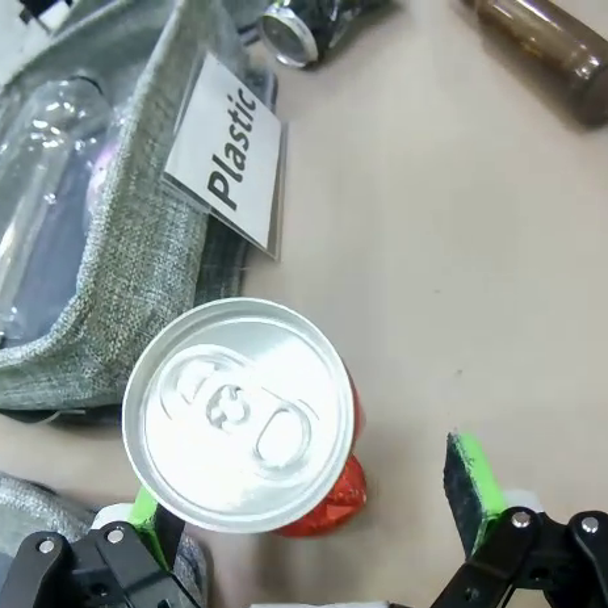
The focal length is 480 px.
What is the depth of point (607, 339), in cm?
19.0
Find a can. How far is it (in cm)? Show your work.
Pixel: (243, 410)
Edge pixels: (157, 500), (323, 335)
Apparent size = √((323 − 157)² + (500 − 335)²) = 234 px
Real size ≈ 5.1 cm
Distance = focal length × real size / apparent size = 480 × 5.1 / 234 = 10.5 cm
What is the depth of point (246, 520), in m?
0.093
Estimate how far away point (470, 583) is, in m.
0.075
